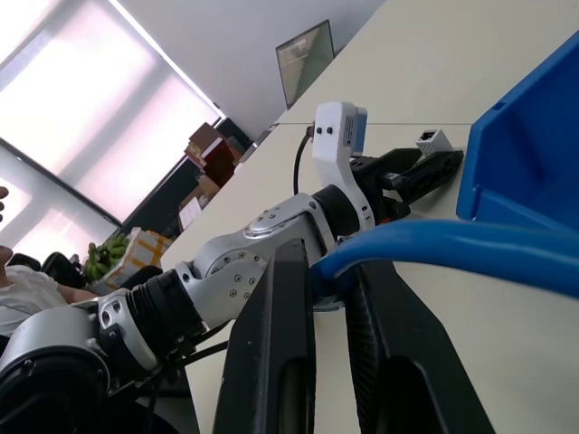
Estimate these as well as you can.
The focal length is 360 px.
Input: Does the gap between the lens and the spot at (346, 202) exceed 4.4 in? (yes/no)
Output: yes
Input: Find the depth of the spot at (55, 389). Report lengths in inches. A rough figure will do. Digits only.
Output: 8
Input: What's the camera depth reading for the spot at (393, 270)? Report lengths in inches. A rough figure will do. Digits only.
Output: 3
Input: Has the spot at (332, 143) got more than 20 in of space between it and the camera? (yes/no)
Output: no
Input: Along the viewing direction, how far away is the spot at (136, 363)? Report lengths in inches. A rough figure will do. Digits only.
Output: 10
Input: Is the camera closer to the spot at (420, 337) than to the spot at (238, 270)? (yes/no)
Output: yes
Input: How far do you reckon the spot at (393, 270) is from the spot at (238, 270)? Report lengths in inches. A rough figure will do. Digits only.
Output: 7
